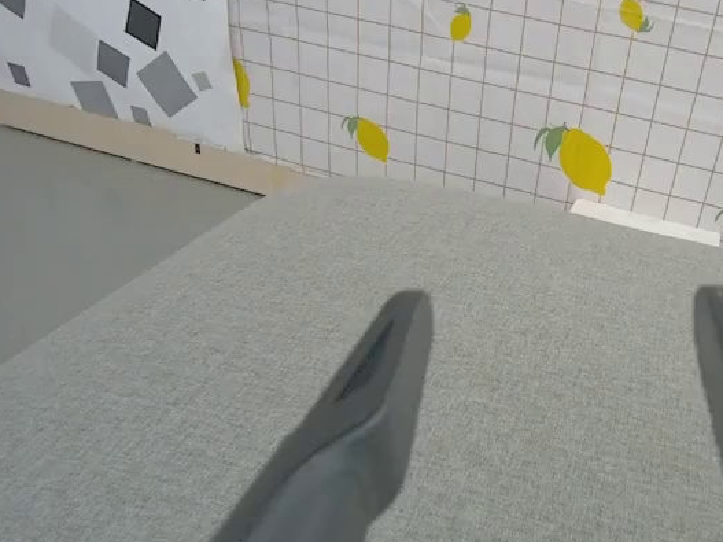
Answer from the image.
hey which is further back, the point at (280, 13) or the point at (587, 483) Between the point at (280, 13) and the point at (587, 483), the more distant from the lens is the point at (280, 13).
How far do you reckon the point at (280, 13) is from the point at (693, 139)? The point at (693, 139) lies at a distance from the point at (280, 13) of about 64 cm.
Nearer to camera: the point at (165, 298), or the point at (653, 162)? The point at (165, 298) and the point at (653, 162) differ in depth, and the closer of them is the point at (165, 298).
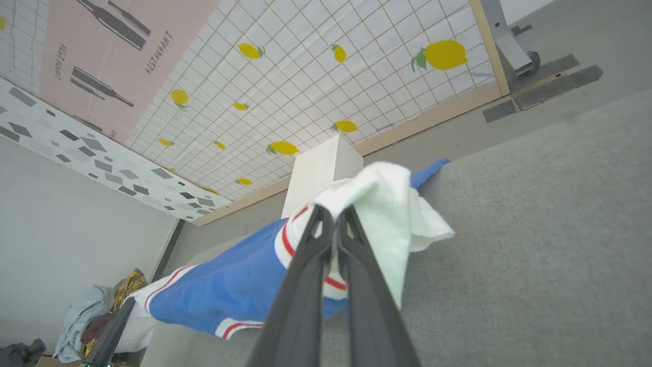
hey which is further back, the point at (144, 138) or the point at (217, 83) Between the point at (144, 138) and the point at (217, 83), the more distant from the lens is the point at (144, 138).
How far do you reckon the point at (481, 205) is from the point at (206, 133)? The point at (206, 133) lies at a distance from the point at (481, 205) of about 95 cm.
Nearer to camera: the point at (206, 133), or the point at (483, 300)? The point at (206, 133) and the point at (483, 300) differ in depth, and the closer of them is the point at (483, 300).
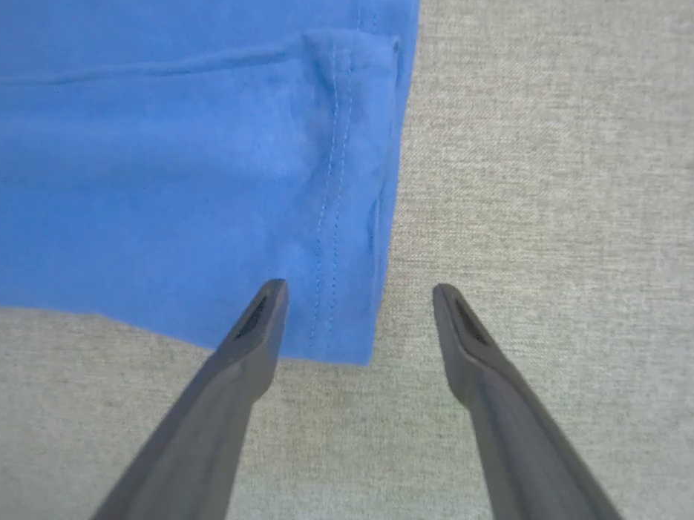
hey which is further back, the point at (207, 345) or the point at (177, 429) Between the point at (207, 345) and the point at (177, 429), the more distant from the lens is the point at (207, 345).
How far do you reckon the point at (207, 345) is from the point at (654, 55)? The point at (654, 55) lies at a distance from the point at (207, 345) of about 18 cm.
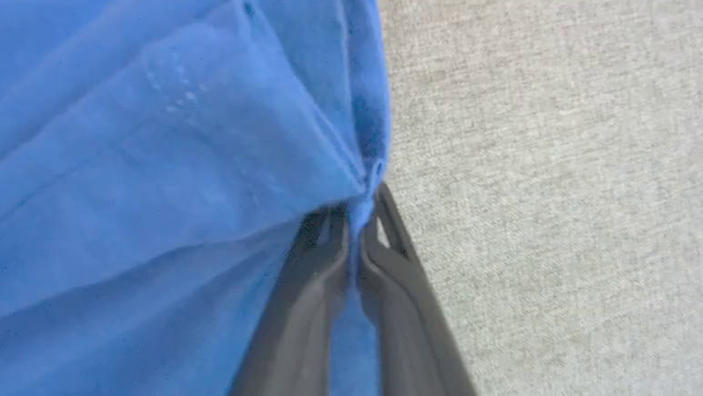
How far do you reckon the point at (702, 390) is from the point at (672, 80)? The point at (672, 80) lies at a distance from the point at (702, 390) of about 11 cm.
